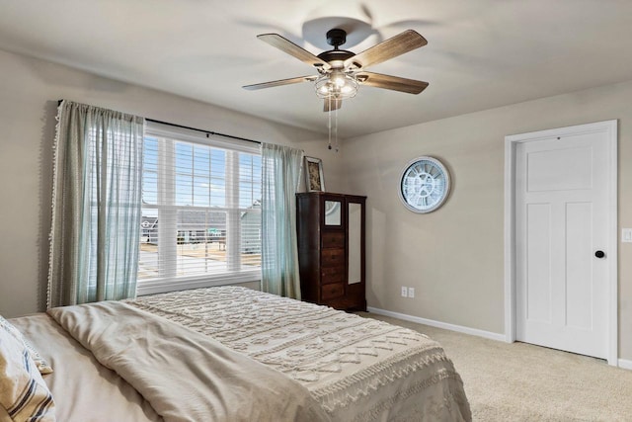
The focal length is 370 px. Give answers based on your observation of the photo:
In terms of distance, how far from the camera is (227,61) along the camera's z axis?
2.80 metres

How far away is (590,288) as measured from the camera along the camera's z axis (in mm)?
3400

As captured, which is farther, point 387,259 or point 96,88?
point 387,259

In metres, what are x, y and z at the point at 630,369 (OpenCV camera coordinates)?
(2.63, 1.32, 3.09)

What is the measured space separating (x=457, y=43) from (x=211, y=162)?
2556 millimetres

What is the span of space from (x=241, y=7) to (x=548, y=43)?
6.59 ft

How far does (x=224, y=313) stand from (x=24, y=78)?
7.65ft

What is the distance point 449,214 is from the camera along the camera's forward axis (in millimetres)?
4250

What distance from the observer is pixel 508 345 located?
3.67 metres

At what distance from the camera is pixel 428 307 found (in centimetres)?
441

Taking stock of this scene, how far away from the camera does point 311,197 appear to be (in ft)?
14.3

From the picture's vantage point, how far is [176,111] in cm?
358

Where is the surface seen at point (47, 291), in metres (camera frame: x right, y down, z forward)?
(-2.02, 0.60, 2.78)

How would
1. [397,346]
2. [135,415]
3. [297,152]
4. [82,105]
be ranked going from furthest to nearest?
[297,152], [82,105], [397,346], [135,415]

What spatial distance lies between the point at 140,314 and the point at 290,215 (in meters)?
2.45

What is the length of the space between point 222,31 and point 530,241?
11.3ft

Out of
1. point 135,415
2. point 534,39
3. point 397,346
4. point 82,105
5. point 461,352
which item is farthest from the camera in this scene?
point 461,352

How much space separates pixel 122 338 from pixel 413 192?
3666mm

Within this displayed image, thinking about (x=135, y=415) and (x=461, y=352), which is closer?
(x=135, y=415)

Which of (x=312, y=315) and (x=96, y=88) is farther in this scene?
(x=96, y=88)

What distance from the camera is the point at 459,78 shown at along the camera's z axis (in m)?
3.08

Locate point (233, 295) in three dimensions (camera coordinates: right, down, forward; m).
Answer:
(-0.62, 0.63, 2.76)

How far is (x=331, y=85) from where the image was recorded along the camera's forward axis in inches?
92.1
